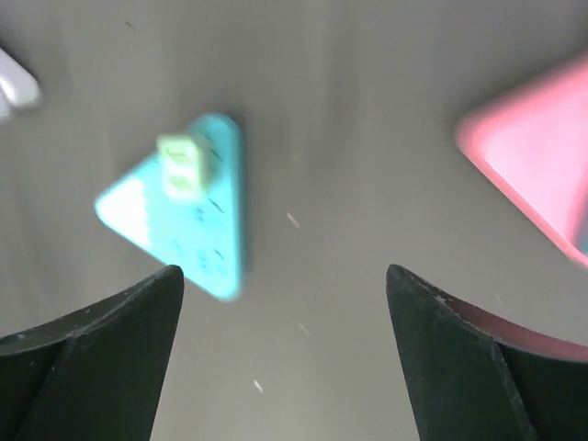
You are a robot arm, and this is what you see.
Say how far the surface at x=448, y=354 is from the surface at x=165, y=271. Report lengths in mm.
97mm
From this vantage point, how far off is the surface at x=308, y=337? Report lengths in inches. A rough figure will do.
14in
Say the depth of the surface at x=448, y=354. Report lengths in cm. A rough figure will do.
9cm
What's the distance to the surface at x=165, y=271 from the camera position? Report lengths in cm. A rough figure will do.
13cm
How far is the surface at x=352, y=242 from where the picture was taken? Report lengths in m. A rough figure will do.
0.31m
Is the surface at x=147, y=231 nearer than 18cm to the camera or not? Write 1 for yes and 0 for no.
0
